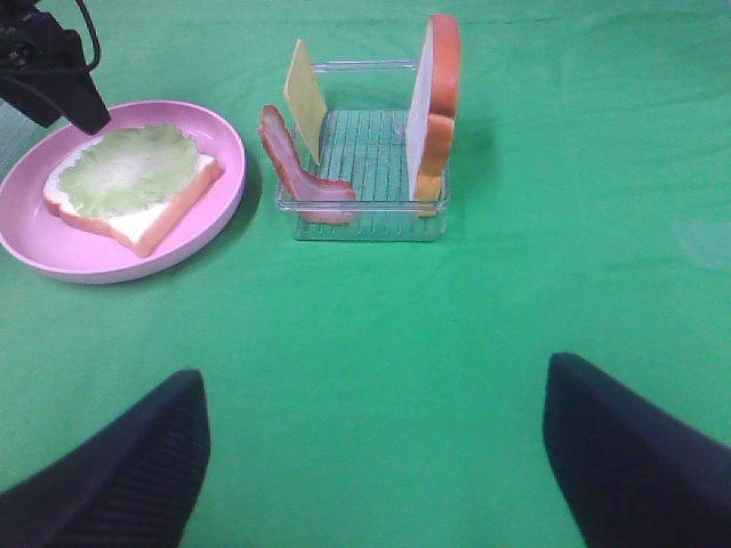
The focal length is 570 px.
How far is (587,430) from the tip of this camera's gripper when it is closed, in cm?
3.8

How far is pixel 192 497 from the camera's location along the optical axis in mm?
109

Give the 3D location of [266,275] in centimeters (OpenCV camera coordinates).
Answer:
(-7.7, 1.7, 44.6)

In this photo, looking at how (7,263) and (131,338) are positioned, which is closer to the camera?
(131,338)

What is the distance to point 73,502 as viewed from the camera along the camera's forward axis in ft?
0.24

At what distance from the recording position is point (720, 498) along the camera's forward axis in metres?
0.07

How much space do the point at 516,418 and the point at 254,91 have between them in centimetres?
42.4

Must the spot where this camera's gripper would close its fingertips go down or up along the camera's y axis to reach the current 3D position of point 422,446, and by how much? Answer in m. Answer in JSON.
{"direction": "down", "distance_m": 0.079}

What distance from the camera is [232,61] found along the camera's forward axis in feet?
2.12

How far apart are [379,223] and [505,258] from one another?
0.10 meters

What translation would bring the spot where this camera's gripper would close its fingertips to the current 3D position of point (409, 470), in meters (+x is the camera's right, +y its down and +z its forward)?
(0.021, 0.091, 0.227)

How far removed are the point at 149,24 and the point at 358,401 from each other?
0.57 m

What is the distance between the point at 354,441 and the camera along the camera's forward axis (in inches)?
14.07

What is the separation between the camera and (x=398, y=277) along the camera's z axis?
0.44 meters

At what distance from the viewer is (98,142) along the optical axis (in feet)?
1.76

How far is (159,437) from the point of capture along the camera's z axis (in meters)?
0.10

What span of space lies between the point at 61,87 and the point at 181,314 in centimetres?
18.2

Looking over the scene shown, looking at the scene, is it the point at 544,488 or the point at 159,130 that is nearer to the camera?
the point at 544,488

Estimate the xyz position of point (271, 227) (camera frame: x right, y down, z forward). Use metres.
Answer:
(-0.079, -0.022, 0.478)

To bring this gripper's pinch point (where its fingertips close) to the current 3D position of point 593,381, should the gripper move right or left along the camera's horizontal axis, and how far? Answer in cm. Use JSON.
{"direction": "right", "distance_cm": 3.6}

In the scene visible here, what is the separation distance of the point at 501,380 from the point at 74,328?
0.31 m

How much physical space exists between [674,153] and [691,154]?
1.4 cm

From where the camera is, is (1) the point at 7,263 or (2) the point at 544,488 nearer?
(2) the point at 544,488

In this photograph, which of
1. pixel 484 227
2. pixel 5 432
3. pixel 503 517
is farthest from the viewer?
pixel 484 227

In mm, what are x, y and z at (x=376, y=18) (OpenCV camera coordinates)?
(13, -281, 684)

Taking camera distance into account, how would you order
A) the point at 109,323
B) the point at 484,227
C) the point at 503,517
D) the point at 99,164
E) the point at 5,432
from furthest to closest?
1. the point at 99,164
2. the point at 484,227
3. the point at 109,323
4. the point at 5,432
5. the point at 503,517

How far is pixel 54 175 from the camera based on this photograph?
1.646 ft
